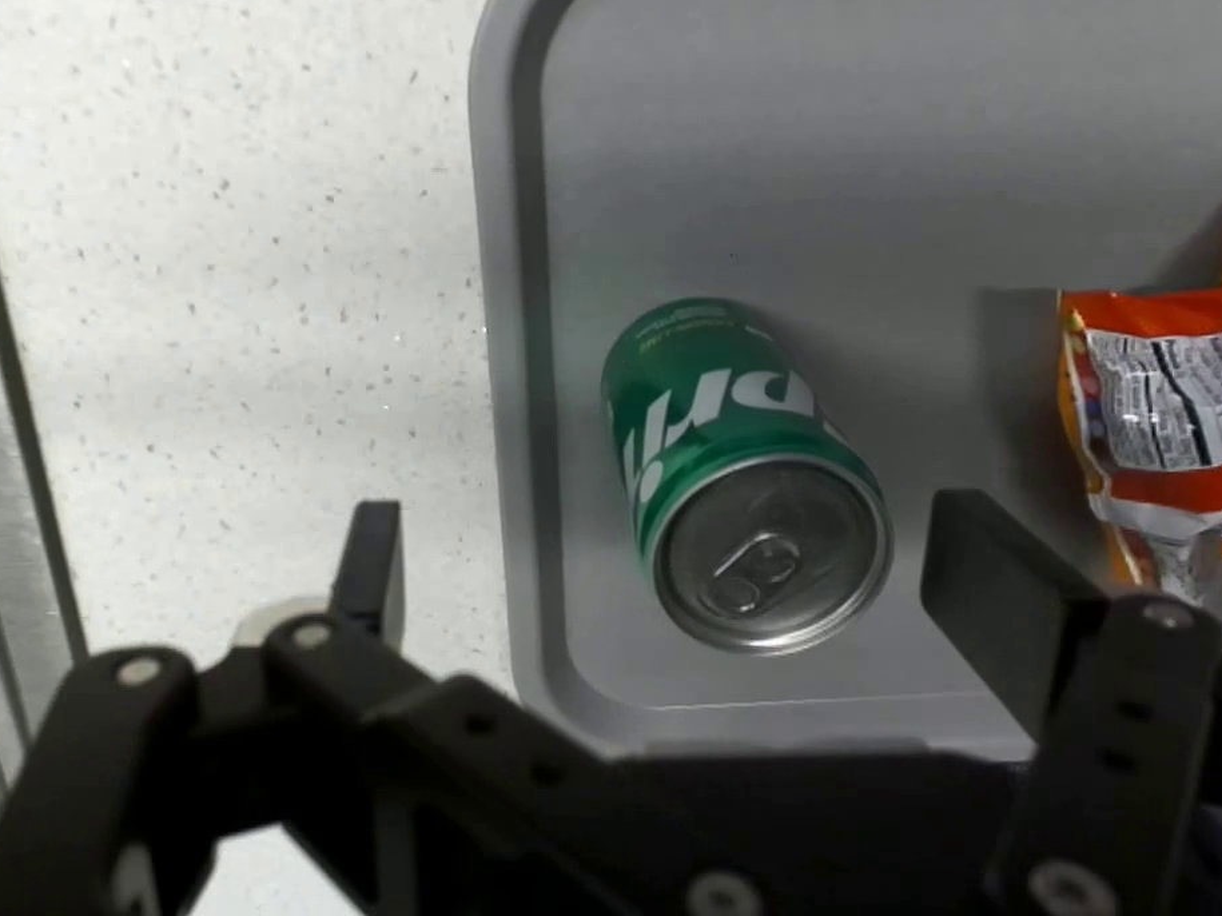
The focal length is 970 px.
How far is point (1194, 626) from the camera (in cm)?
11.0
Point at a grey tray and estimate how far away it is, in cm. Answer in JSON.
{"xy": [884, 143], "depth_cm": 28.0}
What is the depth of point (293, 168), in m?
0.287
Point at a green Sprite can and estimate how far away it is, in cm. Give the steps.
Location: (755, 500)
Edge pixels: (633, 526), (834, 429)
Span in pixels = √((834 - 633)² + (526 - 429)²) = 223 px
True span ≈ 5.0 cm
Depth = focal length × true span / span in pixels = 970 × 5.0 / 223 = 21.7 cm
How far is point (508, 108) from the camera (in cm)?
26.3
